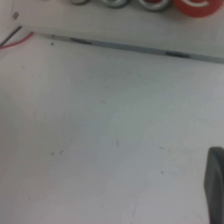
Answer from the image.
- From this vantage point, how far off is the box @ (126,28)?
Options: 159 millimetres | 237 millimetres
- 237 millimetres
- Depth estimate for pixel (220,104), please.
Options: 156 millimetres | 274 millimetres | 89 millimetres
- 274 millimetres
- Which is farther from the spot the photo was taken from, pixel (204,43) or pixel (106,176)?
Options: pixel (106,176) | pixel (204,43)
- pixel (106,176)
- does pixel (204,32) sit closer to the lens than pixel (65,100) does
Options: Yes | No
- Yes
